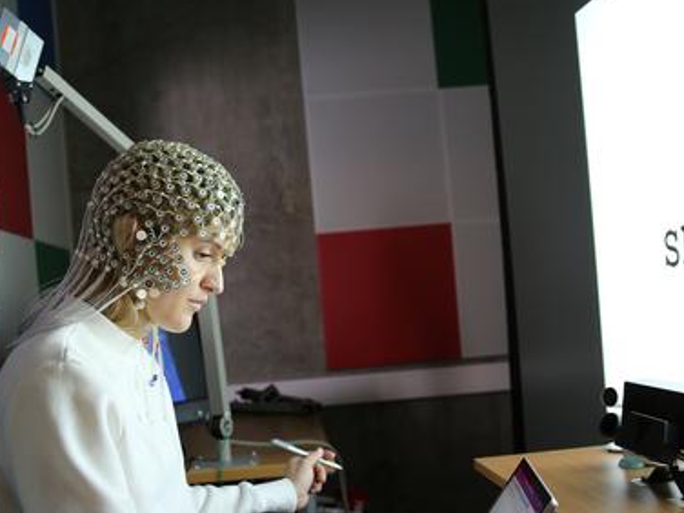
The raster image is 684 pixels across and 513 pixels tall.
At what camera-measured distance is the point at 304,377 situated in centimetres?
380

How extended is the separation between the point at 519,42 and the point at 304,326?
5.41ft

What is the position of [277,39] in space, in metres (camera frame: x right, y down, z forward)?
(-0.33, -1.07, 3.93)

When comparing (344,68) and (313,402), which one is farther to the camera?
(344,68)

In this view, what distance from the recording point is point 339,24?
395cm

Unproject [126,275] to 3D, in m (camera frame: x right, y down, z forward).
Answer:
(-0.30, 0.03, 1.06)

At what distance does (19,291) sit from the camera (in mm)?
2881

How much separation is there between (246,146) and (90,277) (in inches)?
111

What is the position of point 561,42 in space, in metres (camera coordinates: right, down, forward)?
(0.68, -0.67, 2.61)

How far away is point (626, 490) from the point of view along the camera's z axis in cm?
155

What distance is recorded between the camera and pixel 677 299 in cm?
197

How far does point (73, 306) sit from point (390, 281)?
115 inches

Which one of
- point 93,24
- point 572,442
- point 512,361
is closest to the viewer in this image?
point 572,442

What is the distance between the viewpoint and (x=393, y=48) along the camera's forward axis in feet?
13.1

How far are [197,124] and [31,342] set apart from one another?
301 centimetres

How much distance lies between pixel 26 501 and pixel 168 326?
13.2 inches

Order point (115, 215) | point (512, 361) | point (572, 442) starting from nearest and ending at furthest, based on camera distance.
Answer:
1. point (115, 215)
2. point (572, 442)
3. point (512, 361)

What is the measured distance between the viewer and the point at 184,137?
151 inches

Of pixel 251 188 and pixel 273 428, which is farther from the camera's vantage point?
pixel 251 188

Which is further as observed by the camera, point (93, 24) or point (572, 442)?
point (93, 24)

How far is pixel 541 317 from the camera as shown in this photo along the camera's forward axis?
114 inches

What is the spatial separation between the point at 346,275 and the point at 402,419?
762 mm

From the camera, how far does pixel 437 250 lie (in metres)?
3.98
